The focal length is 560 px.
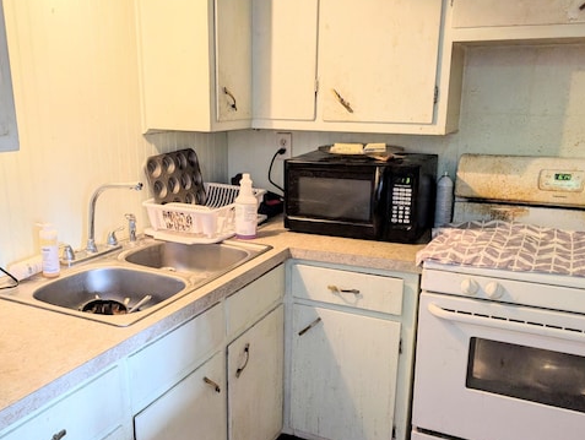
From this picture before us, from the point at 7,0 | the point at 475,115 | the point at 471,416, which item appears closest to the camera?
the point at 7,0

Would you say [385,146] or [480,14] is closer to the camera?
[480,14]

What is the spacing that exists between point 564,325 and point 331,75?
120 cm

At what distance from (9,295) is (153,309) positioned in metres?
0.43

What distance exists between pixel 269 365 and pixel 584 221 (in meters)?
1.31

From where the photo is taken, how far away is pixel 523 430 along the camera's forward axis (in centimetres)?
182

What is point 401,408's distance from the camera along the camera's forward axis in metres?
2.06

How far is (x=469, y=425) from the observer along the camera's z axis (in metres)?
1.89

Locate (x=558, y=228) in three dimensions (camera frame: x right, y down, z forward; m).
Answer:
(1.02, 0.03, 2.20)

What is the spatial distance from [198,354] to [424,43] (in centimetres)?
133

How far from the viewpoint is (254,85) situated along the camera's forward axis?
7.62ft

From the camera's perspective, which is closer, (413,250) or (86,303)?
(86,303)

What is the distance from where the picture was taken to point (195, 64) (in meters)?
2.05

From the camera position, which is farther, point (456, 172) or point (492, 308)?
point (456, 172)

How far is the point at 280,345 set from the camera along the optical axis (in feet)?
6.98

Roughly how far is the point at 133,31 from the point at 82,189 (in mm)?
634

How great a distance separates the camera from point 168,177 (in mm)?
2278

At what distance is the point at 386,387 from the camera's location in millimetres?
2049

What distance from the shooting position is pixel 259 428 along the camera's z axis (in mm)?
2031

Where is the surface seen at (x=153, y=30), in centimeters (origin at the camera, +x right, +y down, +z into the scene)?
(-51, -70, 208)

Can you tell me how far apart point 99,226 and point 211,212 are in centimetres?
41

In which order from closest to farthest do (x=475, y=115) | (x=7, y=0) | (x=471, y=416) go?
(x=7, y=0)
(x=471, y=416)
(x=475, y=115)

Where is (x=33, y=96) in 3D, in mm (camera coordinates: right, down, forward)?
(-785, -376, 1673)
